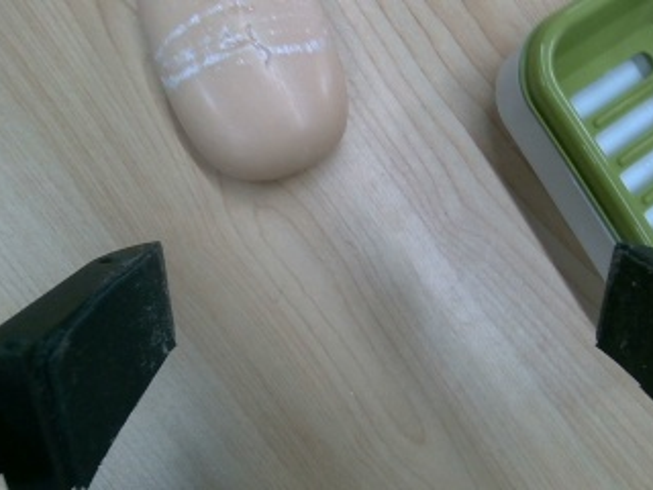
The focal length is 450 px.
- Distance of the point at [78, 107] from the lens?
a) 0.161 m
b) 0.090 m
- a) 0.161 m
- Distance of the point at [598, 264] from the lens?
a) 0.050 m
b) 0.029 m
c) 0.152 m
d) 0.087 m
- c) 0.152 m
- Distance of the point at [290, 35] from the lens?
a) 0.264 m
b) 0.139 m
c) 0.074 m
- b) 0.139 m
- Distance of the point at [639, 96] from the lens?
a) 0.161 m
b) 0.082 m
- a) 0.161 m
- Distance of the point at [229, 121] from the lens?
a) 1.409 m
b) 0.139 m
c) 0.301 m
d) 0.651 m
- b) 0.139 m
